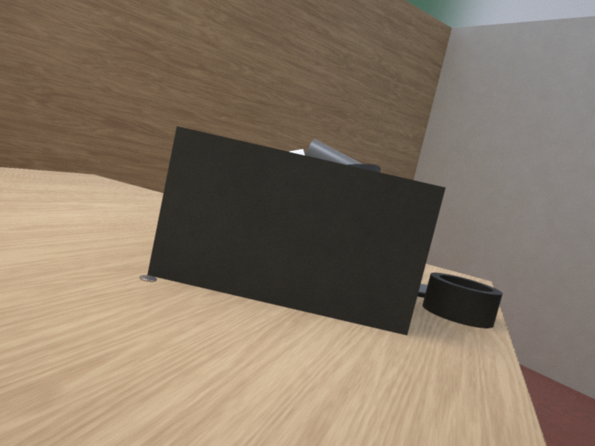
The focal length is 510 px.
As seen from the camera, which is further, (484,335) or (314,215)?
(484,335)

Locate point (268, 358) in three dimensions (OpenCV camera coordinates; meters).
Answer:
(-0.023, 0.110, 0.416)

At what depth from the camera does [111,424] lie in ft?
0.905

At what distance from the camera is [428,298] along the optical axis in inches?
28.41

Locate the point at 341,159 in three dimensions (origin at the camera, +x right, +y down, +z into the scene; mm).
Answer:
(72, -104, 836)

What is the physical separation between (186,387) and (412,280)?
1.012 feet

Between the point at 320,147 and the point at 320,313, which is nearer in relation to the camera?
the point at 320,313

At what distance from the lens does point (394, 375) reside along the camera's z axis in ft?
1.457

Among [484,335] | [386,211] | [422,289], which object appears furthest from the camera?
[422,289]

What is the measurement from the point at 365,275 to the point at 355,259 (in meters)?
0.022

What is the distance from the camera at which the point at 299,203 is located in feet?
1.844

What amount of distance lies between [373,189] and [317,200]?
63 mm

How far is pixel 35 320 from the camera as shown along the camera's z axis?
1.272ft

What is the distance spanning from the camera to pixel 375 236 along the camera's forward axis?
0.563 meters

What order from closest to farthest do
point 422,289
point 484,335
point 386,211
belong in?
point 386,211 < point 484,335 < point 422,289

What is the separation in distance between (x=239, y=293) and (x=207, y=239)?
7.0 centimetres

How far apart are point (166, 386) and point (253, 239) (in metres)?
0.255

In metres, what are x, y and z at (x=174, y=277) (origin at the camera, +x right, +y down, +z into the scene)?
(-0.139, 0.062, 0.576)

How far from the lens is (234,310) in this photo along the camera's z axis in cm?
52.2

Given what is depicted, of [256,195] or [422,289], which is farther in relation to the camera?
[422,289]

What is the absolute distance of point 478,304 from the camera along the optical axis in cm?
68.2

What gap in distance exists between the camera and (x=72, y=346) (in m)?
0.359

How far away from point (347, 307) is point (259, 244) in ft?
0.395
